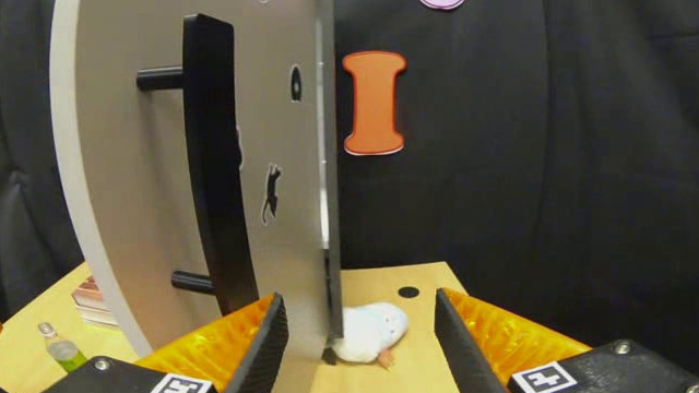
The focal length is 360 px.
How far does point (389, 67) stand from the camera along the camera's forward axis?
90.2 centimetres

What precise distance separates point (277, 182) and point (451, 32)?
2.765 feet

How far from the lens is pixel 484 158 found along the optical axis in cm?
100.8

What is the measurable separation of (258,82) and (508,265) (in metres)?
1.155

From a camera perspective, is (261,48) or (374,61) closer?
(261,48)

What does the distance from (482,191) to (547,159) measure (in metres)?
0.258

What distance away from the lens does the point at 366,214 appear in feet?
3.440

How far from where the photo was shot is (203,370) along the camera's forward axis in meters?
0.096

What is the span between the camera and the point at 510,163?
1.015 m

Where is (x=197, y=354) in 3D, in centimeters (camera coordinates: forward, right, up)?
(10.4, -5.2, -6.5)

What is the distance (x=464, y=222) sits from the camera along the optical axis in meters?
1.078

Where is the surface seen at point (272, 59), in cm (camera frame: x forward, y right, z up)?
(28.2, -6.9, 13.5)

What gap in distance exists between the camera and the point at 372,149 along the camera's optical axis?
985 mm

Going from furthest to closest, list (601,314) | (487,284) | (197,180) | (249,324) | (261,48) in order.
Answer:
1. (487,284)
2. (601,314)
3. (261,48)
4. (197,180)
5. (249,324)

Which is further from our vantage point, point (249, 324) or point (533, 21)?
point (533, 21)

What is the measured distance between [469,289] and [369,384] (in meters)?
0.721

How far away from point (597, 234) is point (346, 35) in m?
0.977

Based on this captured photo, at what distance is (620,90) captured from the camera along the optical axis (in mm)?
685

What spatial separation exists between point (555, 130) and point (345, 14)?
76.0 cm

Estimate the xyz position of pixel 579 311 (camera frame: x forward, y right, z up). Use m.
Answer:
(0.902, 0.723, -0.459)

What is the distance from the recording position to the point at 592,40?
731mm

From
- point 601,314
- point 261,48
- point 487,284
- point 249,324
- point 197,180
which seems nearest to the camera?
point 249,324
